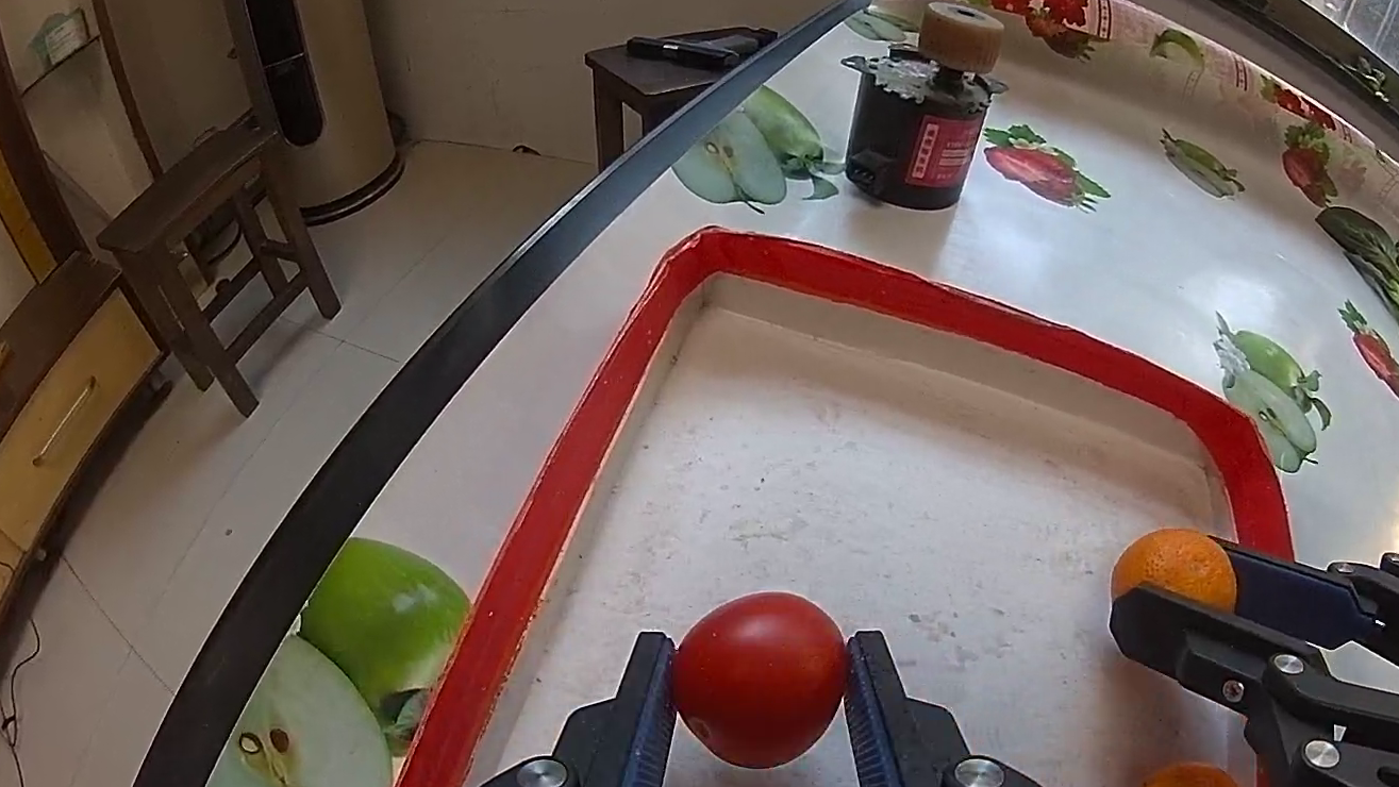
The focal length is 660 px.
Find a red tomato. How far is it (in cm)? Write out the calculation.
Position in the image: (764, 665)
Edges: (699, 738), (824, 613)
Span in the image = √((824 - 699)² + (738 - 613)²) = 177 px
Actual span ≈ 3.1 cm
Distance from the camera = focal length × actual span / span in the image = 660 × 3.1 / 177 = 11.6 cm
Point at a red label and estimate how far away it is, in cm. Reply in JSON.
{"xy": [941, 155], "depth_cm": 24.4}
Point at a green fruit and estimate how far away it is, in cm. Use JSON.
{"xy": [385, 612], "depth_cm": 13.3}
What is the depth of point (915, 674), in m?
0.150
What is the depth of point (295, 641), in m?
0.121
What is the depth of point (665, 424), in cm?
18.2
